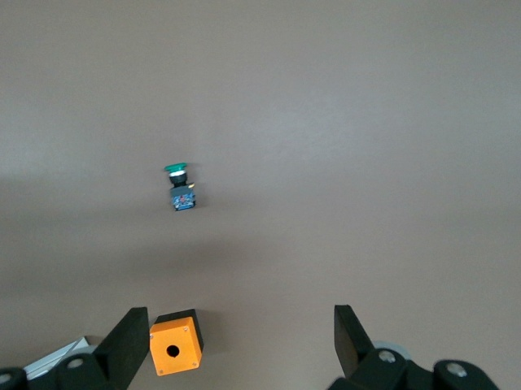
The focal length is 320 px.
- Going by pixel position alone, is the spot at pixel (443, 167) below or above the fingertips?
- above
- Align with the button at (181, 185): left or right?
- left
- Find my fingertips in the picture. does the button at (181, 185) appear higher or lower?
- higher
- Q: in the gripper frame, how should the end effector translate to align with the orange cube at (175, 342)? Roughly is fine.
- 5 in left, 9 in down
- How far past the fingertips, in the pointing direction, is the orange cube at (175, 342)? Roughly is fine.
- 13 in
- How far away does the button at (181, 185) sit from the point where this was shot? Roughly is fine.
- 21 in
